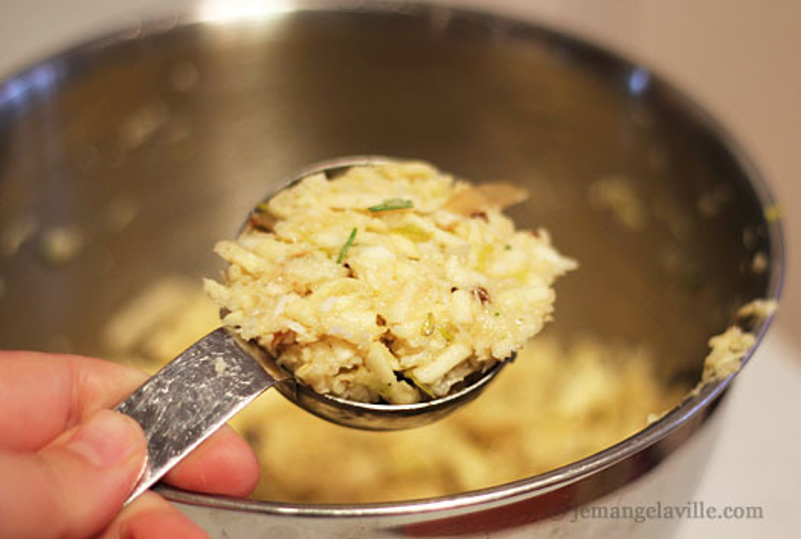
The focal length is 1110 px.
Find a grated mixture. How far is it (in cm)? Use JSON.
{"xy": [388, 281], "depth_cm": 16.7}
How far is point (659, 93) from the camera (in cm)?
20.7
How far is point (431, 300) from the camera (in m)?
0.165
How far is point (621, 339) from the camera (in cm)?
23.0
